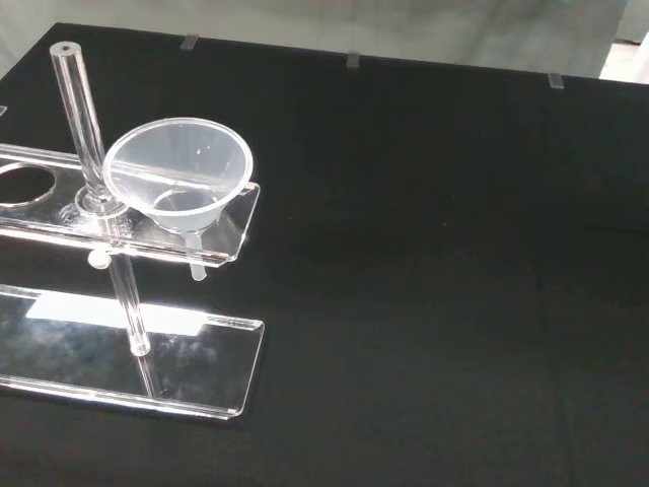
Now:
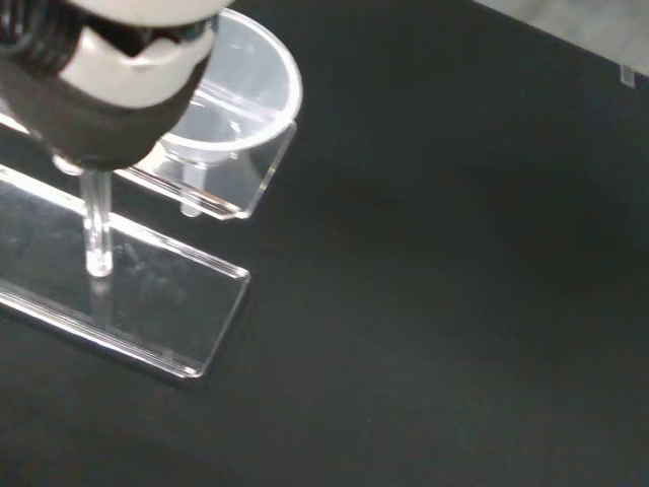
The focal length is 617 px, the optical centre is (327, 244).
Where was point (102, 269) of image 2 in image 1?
[143, 348]
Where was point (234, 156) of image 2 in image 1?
[218, 219]
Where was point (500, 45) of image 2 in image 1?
[436, 87]
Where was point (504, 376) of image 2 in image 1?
[502, 355]
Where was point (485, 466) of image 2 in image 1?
[502, 432]
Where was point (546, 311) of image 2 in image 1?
[526, 293]
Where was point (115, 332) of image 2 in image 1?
[163, 396]
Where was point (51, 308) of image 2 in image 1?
[108, 391]
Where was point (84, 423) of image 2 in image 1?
[155, 473]
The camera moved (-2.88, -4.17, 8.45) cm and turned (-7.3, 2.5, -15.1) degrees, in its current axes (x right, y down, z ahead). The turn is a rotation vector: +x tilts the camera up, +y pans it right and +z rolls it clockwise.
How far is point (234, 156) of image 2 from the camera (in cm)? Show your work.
Same point in image 1: (218, 219)
Lens distortion: small
Corrected for the turn = (218, 219) rotated by (7.3, -2.5, 15.1) degrees = (209, 108)
Shift in y = 108 - 156 = -48 px
Pixels from centre = 108 - 244 = -136 px
Depth = (focal length × move down - pixels from centre × move ahead) / shift = (617 × (-4.17) - (-136) × 8.45) / (-48) = (-2572.89 - (-1149.2)) / (-48) = -1423.69 / (-48) = 29.7 cm
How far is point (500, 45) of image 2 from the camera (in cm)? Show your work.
Same point in image 1: (436, 87)
Lens distortion: small
Corrected for the turn = (436, 87) rotated by (7.3, -2.5, 15.1) degrees = (461, 35)
Shift in x = 461 - 500 = -39 px
Pixels from centre = 461 - 327 = 134 px
Depth = (focal length × move right - pixels from centre × move ahead) / shift = (617 × (-2.88) - 134 × 8.45) / (-39) = (-1776.96 - 1132.3) / (-39) = -2909.26 / (-39) = 74.6 cm
